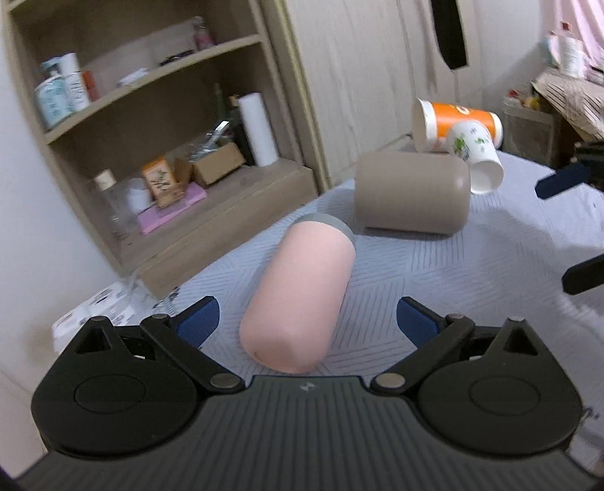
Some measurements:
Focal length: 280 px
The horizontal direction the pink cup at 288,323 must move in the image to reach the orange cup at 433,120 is right.
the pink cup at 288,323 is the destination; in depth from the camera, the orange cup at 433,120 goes closer
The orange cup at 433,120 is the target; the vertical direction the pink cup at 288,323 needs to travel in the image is up.
